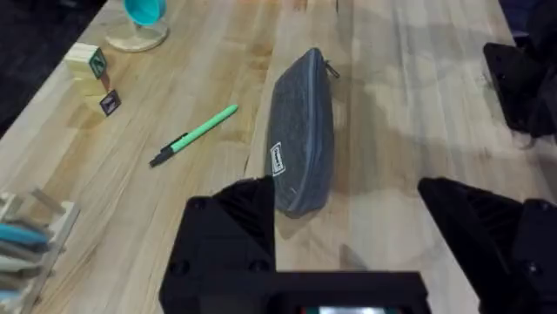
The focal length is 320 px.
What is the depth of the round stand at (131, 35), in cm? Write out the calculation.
Actual size ~ 9.3 cm
Edge pixels: (106, 34), (164, 37)
Size in pixels = sqrt((164 - 106)**2 + (37 - 34)**2) = 58 px
Distance = focal length * actual size / size in pixels = 320 * 9.3 / 58 = 51.3 cm
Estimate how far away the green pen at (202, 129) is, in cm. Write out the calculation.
Actual size ~ 14.2 cm
Edge pixels: (150, 163), (237, 107)
Size in pixels = sqrt((237 - 150)**2 + (163 - 107)**2) = 103 px
Distance = focal length * actual size / size in pixels = 320 * 14.2 / 103 = 44.1 cm
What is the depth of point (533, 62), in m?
0.475
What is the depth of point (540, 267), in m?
0.106
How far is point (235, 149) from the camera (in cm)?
42.6
